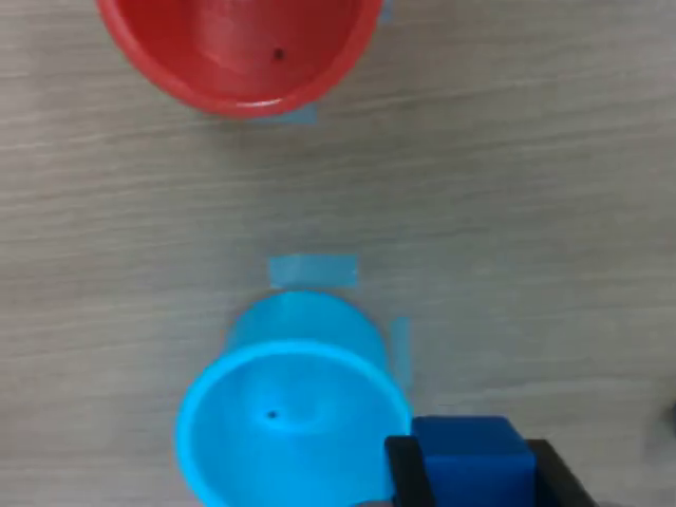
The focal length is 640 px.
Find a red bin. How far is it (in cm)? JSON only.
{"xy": [240, 58], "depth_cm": 28.2}
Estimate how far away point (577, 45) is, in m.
0.284
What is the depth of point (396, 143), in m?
0.299
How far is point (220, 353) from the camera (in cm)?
33.7
